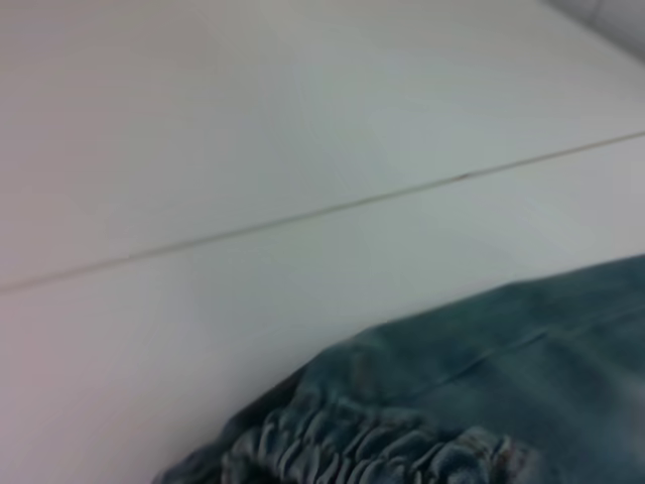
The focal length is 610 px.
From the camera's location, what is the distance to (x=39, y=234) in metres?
0.360

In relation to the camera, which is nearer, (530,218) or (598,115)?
(530,218)

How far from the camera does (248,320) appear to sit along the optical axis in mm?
348

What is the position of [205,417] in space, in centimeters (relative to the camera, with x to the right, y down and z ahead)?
(-5.4, 8.5, 30.1)

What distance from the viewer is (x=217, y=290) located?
0.359 m

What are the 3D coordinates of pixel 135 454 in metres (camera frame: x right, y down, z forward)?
(-0.082, 0.095, 0.281)

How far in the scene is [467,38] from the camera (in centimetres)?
73.2

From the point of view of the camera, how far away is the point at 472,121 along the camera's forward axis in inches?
22.94

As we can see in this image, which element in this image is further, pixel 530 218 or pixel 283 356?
pixel 530 218

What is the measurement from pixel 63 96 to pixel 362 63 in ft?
0.960

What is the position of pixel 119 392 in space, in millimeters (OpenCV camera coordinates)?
(-95, 72, 300)

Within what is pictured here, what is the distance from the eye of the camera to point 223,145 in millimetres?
464

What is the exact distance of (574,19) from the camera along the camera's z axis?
2.870ft

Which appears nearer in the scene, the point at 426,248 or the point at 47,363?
the point at 47,363

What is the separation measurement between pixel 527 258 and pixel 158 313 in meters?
0.267

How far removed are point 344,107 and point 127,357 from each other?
318mm

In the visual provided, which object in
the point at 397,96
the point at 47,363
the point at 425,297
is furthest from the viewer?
the point at 397,96

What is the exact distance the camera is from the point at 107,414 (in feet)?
0.952

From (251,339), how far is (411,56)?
431mm

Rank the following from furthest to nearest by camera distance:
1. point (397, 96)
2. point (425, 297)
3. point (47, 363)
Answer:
point (397, 96), point (425, 297), point (47, 363)

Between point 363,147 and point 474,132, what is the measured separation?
0.126 m

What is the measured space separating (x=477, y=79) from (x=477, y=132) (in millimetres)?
113

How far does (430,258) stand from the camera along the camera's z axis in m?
0.425
